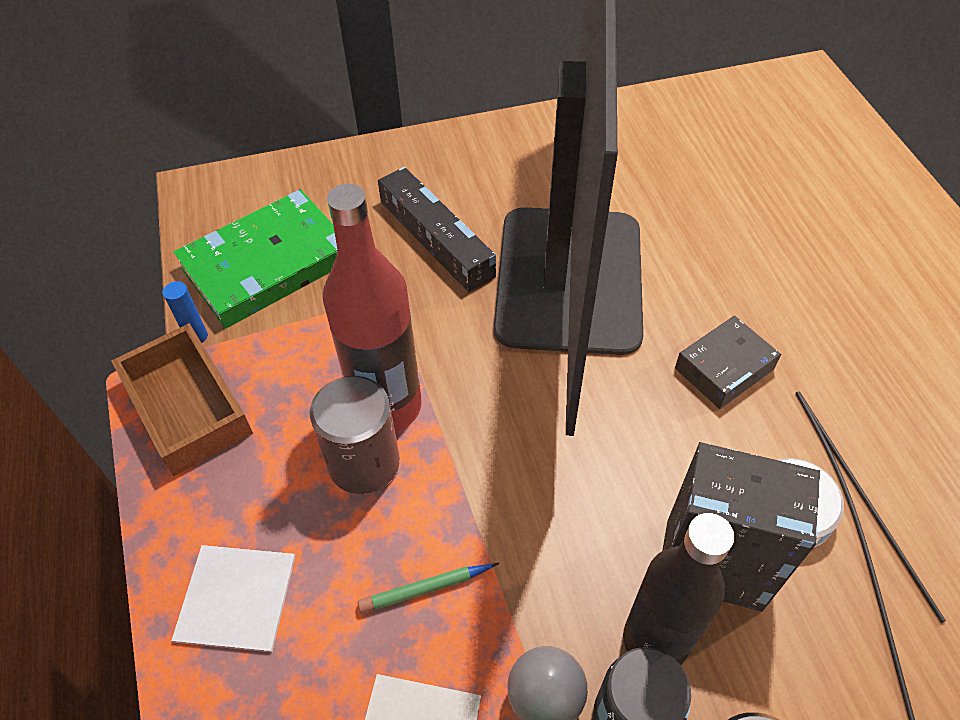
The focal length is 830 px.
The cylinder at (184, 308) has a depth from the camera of 894 mm.
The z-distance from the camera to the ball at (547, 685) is 657 mm.
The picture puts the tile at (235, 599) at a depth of 764 mm.
